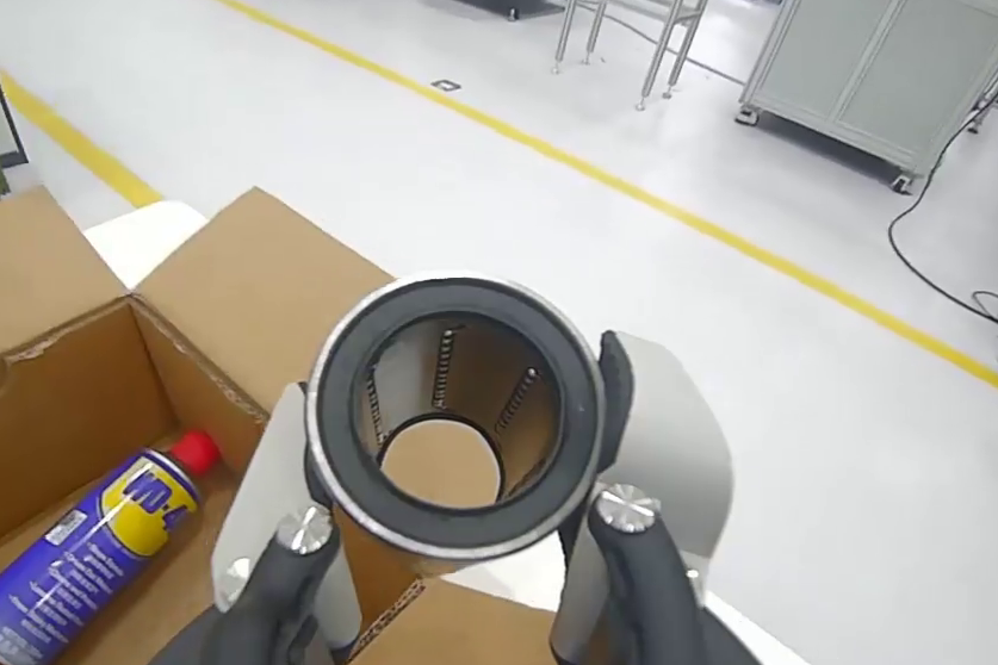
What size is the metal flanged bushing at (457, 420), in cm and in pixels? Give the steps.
Physical size ≈ 5.0 cm
Opposite edges: (305, 420), (601, 420)
Size in the image = 601 - 305 = 296 px
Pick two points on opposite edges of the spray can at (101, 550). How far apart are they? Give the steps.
Physical size ≈ 6.4 cm
Opposite edges: (64, 514), (132, 581)
Size in the image = sqrt((132 - 64)^2 + (581 - 514)^2) = 95 px
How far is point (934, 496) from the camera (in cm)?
141.2
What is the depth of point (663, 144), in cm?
258.9
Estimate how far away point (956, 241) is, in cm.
239.1
